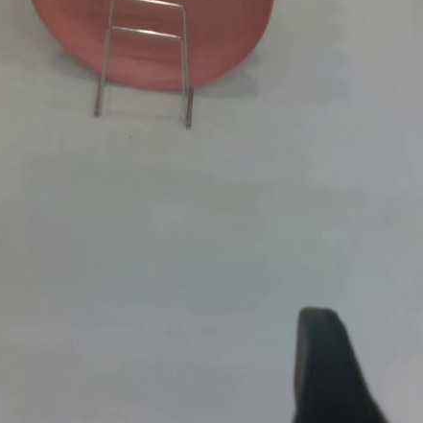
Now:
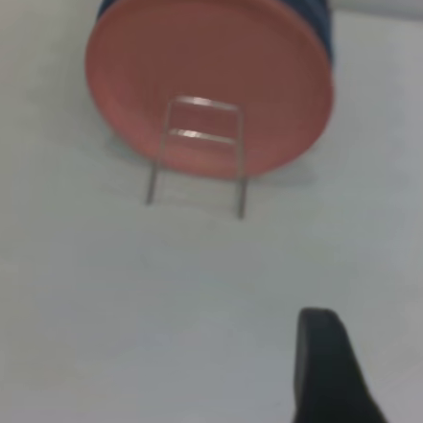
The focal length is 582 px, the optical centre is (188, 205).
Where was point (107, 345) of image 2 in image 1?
[60, 245]
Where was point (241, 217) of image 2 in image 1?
[188, 125]
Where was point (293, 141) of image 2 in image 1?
[236, 45]
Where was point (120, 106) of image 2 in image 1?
[61, 15]
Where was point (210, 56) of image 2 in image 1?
out of view
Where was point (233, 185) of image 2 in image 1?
[179, 96]
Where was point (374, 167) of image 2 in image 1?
[314, 76]
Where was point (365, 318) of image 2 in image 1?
[309, 211]
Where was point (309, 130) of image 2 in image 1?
[250, 32]
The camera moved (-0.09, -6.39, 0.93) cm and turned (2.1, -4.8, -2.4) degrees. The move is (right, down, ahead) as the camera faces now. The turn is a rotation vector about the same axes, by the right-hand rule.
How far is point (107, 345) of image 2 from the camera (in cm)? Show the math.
In image 1: (60, 245)
Lens distortion: small
Corrected for the turn = (60, 245) rotated by (-2.1, 4.8, 2.4) degrees = (108, 261)
Shift in y = 261 - 345 = -84 px
Pixels from centre = 261 - 205 = 56 px
Depth = (focal length * move down - pixels from centre * move ahead) / shift = (582 * (-6.39) - 56 * 0.93) / (-84) = (-3718.98 - 52.08) / (-84) = -3771.06 / (-84) = 44.9 cm
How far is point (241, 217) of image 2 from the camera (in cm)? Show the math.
In image 1: (188, 125)
Lens distortion: small
Corrected for the turn = (188, 125) rotated by (-2.1, 4.8, 2.4) degrees = (240, 147)
Shift in y = 147 - 217 = -70 px
Pixels from centre = 147 - 205 = -58 px
Depth = (focal length * move down - pixels from centre * move ahead) / shift = (582 * (-6.39) - (-58) * 0.93) / (-70) = (-3718.98 - (-53.94)) / (-70) = -3665.04 / (-70) = 52.4 cm
